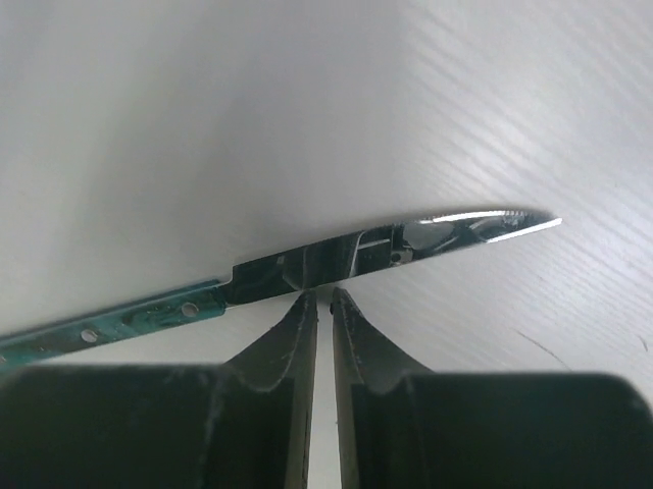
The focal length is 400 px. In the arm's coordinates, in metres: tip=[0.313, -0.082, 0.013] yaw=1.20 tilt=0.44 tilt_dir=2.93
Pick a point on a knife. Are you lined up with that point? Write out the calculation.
Knife: at (357, 254)
Spot straight below the gripper: (324, 296)
Offset right in the picture ≈ 0.013 m
Offset up in the picture ≈ 0.020 m
Picture right, in the arm's axes = (cos(yaw), sin(yaw)) = (cos(1.20), sin(1.20)) = (0.362, 0.932)
Picture up, in the arm's axes = (-sin(yaw), cos(yaw)) = (-0.932, 0.362)
Move = offset right × picture right + offset up × picture up = 0.013 × (0.362, 0.932) + 0.020 × (-0.932, 0.362) = (-0.014, 0.019) m
New position = tip + move = (0.313, -0.082) + (-0.014, 0.019) = (0.299, -0.063) m
Length of the move = √((-0.014)² + 0.019²) = 0.024 m
Lined up (within 0.02 m)? 0.024 ≥ 0.02, so no
